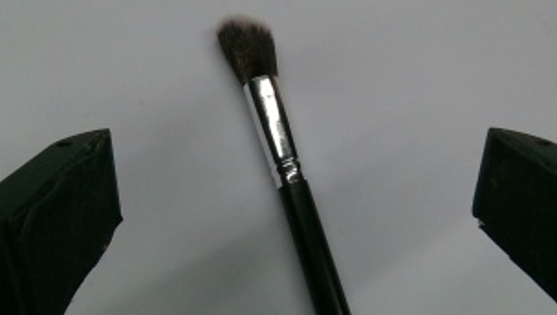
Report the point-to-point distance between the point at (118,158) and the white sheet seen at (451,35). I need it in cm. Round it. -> 16 centimetres
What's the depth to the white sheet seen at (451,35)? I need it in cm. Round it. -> 20 centimetres
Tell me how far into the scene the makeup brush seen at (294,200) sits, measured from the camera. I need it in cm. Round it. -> 15 centimetres
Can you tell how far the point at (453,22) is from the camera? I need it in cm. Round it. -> 20 centimetres
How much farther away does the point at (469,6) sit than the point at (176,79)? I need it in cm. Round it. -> 4 centimetres
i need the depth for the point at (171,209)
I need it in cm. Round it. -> 14 centimetres
